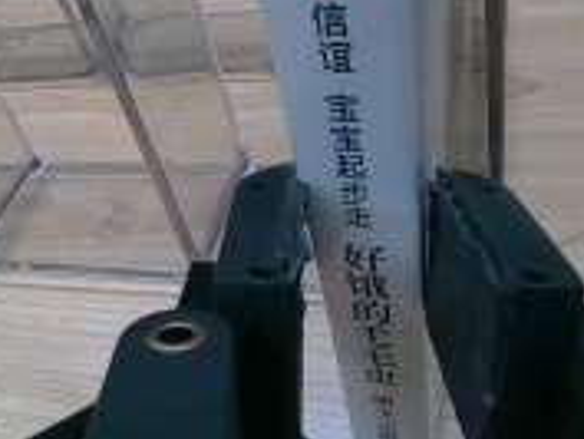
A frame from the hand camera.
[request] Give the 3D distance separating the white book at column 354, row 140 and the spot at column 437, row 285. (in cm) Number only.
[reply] 2.4
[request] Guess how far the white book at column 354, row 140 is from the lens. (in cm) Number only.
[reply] 8.8
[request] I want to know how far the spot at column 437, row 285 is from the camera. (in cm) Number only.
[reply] 9.7
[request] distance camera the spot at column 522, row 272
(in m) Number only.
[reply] 0.076
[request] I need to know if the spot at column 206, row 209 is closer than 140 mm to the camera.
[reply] no
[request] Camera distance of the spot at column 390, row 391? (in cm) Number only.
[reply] 13.1
